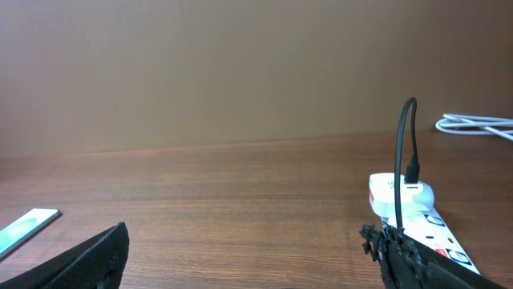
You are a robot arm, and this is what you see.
**Question:** Along the gripper's pointing direction, how far is the fingertip plane from the white plug? Answer in centimetres.
**Answer:** 18.6 centimetres in the pointing direction.

**Question:** Sideways adjustment for the white plug? Answer in centimetres.
**Answer:** 19.6 centimetres right.

